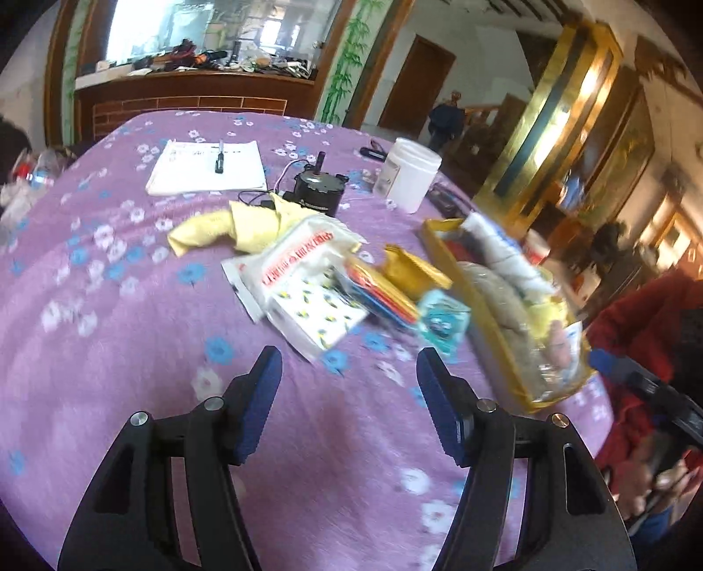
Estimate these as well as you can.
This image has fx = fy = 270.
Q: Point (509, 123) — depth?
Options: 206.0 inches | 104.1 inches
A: 104.1 inches
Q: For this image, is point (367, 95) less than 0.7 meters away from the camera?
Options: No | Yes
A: No
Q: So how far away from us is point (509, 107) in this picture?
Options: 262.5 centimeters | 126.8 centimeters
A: 262.5 centimeters
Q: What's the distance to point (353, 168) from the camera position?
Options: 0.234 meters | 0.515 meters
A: 0.515 meters
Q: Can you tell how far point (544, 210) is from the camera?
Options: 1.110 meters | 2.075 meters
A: 2.075 meters
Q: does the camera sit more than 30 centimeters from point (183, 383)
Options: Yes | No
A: No
